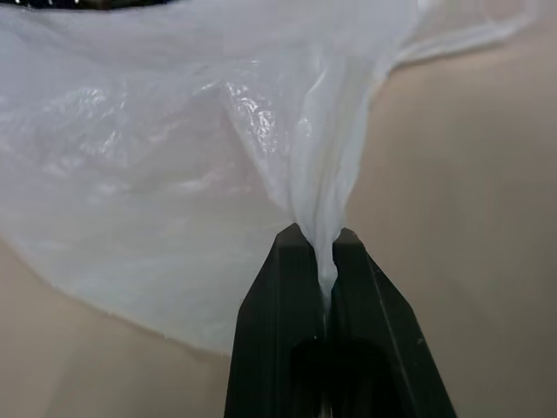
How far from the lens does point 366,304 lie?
0.199 feet

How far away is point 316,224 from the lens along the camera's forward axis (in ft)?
0.267

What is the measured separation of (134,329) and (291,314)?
92 mm

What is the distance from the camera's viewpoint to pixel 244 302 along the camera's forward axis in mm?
65

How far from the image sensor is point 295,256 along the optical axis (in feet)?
0.230

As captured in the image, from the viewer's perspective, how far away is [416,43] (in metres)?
0.233

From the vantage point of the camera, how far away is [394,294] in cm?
6.4

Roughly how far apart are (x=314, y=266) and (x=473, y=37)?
0.253m

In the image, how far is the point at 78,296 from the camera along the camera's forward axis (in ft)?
0.446

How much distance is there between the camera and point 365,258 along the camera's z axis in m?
0.071

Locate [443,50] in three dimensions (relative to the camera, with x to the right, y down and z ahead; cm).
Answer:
(11.3, -11.0, 23.3)

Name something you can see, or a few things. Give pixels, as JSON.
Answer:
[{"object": "plastic bag", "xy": [175, 148]}]

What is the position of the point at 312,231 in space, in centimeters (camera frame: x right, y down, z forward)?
(0.8, 0.5, 7.8)
